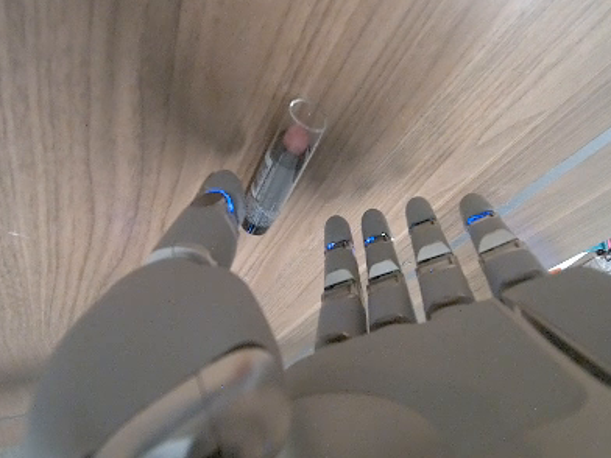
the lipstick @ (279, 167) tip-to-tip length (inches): 2.9
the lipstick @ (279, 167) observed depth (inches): 6.4
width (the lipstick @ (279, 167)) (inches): 0.7
